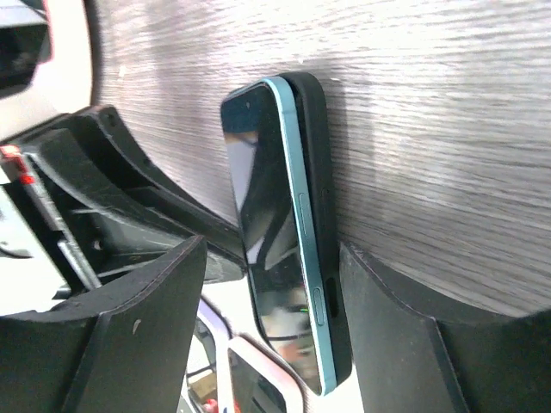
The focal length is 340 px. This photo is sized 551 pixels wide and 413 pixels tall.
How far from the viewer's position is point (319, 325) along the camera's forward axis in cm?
14.8

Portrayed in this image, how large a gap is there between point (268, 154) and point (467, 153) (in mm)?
74

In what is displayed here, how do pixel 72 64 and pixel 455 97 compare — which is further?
pixel 72 64

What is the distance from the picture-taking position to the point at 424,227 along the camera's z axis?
0.13 meters

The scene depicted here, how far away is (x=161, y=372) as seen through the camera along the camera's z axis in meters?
0.10

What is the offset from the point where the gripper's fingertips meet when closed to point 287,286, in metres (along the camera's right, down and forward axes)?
(0.008, 0.019, 0.008)

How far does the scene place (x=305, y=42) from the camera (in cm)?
14.7

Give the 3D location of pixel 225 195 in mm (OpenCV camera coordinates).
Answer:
(-35, -7, 227)

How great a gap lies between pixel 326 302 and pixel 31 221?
0.15m

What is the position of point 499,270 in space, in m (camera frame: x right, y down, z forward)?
(0.073, 0.021, 0.110)

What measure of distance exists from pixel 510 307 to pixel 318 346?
3.01 inches

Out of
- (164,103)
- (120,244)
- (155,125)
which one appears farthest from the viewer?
(155,125)

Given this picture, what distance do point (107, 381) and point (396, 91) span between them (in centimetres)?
12.2

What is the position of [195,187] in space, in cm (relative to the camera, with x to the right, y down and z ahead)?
(-6.1, -1.4, 25.6)

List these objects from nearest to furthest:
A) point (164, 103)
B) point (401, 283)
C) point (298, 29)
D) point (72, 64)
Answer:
point (401, 283) → point (298, 29) → point (164, 103) → point (72, 64)

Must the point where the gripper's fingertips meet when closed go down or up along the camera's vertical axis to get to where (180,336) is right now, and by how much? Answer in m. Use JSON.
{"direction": "down", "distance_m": 0.026}

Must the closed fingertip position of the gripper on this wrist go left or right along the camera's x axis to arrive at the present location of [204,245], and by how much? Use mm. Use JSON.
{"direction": "left", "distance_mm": 29}

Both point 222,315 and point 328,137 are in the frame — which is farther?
point 222,315

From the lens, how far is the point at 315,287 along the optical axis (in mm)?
145

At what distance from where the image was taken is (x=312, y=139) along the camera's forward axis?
5.23 inches

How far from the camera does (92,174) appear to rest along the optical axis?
166mm

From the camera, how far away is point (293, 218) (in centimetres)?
14.0

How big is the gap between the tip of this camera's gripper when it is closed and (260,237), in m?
0.02

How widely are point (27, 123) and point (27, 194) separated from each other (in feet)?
0.13

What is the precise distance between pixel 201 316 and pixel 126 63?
0.23 meters

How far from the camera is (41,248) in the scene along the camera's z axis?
0.17 m

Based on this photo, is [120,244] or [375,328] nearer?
[375,328]
